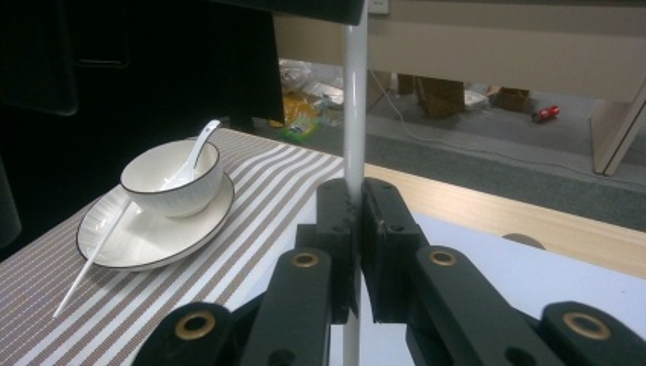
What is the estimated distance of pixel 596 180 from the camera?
141.9cm

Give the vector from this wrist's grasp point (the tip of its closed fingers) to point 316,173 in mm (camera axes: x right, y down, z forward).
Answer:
(-19, -22, 380)

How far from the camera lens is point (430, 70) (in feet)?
5.091

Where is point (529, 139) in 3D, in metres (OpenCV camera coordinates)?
(1.067, -0.228, 1.703)

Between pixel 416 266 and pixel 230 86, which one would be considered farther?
pixel 230 86

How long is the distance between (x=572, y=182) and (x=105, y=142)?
176.6 centimetres

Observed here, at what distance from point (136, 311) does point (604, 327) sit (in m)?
0.374

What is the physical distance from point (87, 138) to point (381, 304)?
1.033 metres

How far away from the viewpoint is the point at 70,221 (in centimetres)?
44.1

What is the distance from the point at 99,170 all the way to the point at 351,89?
40.41 inches

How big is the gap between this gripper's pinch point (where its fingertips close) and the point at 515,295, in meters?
0.281

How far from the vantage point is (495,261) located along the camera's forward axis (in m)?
0.341

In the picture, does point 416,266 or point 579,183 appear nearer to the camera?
point 416,266

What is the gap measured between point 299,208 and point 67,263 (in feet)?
0.912

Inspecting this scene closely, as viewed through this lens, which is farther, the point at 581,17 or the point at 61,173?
the point at 581,17

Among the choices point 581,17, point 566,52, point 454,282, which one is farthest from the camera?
point 566,52

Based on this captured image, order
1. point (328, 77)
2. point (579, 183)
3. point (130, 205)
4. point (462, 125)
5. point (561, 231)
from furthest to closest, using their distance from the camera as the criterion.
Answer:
point (328, 77), point (462, 125), point (579, 183), point (130, 205), point (561, 231)

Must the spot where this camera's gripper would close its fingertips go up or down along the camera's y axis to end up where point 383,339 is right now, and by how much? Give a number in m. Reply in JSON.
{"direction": "down", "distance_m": 0.130}

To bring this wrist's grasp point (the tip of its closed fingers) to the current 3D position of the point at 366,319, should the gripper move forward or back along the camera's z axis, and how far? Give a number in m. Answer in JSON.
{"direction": "forward", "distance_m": 0.192}

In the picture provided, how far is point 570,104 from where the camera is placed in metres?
1.939

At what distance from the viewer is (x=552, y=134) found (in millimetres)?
1720

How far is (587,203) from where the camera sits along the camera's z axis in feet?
4.317

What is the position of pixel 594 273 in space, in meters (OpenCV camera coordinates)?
(0.265, 0.088, 0.321)

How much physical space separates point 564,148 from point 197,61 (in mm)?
1725

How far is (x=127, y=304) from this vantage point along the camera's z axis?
0.335 metres

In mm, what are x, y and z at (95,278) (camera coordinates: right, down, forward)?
(-252, 105, 363)

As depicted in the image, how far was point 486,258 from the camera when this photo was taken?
34.5 cm
